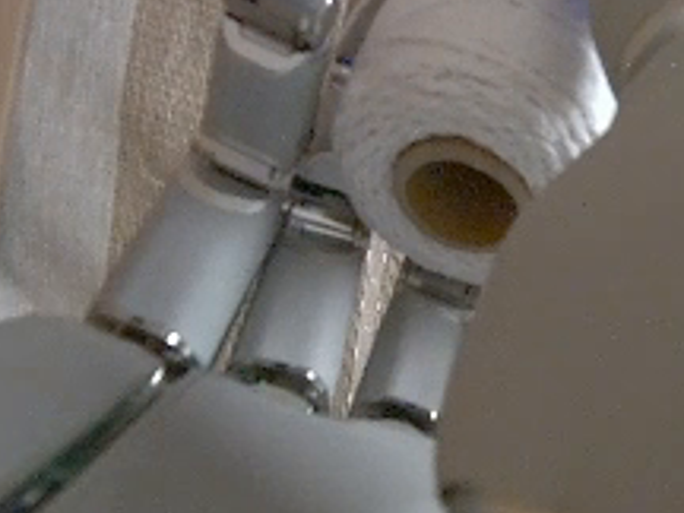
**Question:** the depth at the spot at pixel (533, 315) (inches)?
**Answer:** 2.4

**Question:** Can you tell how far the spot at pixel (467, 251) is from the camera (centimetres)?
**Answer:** 11.6

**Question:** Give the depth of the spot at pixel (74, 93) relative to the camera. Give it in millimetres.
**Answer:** 426

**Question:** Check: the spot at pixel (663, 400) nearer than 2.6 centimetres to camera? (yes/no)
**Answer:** No

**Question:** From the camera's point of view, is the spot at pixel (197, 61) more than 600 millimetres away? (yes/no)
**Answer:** No

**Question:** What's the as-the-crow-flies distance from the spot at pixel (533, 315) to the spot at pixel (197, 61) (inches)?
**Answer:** 15.3

